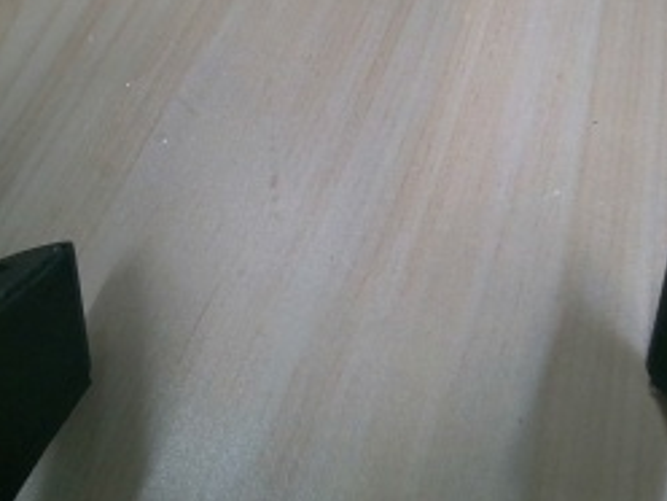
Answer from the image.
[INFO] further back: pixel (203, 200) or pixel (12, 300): pixel (203, 200)
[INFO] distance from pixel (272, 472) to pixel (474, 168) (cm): 6.7
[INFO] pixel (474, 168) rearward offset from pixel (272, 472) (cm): 2.4
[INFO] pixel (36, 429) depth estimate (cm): 7.1
